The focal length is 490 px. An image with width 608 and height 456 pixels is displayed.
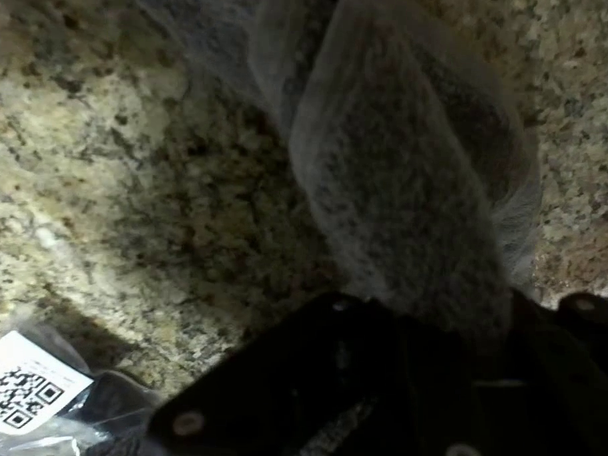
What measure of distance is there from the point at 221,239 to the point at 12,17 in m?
0.134

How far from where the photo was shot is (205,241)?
27.4 cm

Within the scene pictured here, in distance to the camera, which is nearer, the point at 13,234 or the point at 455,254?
the point at 455,254

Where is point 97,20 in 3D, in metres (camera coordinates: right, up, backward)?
(-0.083, 0.084, -0.207)

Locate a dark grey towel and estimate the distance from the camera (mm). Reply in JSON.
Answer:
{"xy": [403, 174], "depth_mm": 111}

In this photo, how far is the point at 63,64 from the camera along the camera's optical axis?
21.5 centimetres

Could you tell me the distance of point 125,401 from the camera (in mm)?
293

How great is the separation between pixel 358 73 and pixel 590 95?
211 millimetres

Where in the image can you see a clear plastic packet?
[16, 388]

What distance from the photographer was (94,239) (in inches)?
10.37

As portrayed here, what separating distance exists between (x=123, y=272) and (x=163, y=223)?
0.039 metres

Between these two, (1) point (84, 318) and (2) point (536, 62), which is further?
(1) point (84, 318)

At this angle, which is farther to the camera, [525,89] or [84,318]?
[84,318]

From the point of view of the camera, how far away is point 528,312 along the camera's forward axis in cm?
11.6

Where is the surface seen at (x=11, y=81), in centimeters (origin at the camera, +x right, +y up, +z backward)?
(-12.1, 6.1, -21.6)

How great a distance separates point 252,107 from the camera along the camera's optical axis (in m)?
0.236

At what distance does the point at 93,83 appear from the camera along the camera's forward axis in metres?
0.220

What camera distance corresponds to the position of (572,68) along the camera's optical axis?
24.9 cm

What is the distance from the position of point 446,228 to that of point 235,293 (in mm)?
205
